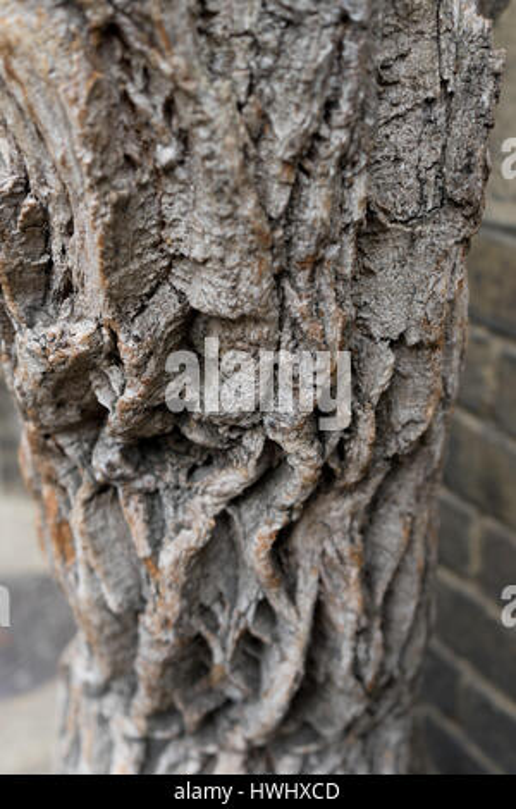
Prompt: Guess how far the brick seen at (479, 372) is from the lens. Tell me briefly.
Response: I'd estimate 105.4 cm.

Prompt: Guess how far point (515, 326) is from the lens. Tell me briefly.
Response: I'd estimate 101.1 cm.

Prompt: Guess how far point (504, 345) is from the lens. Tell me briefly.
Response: I'd estimate 102.6 cm.

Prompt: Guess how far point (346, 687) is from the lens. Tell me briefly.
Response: I'd estimate 76.7 cm.

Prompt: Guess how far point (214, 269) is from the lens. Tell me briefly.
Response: I'd estimate 63.4 cm.

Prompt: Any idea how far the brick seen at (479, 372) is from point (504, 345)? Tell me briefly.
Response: roughly 3.8 cm

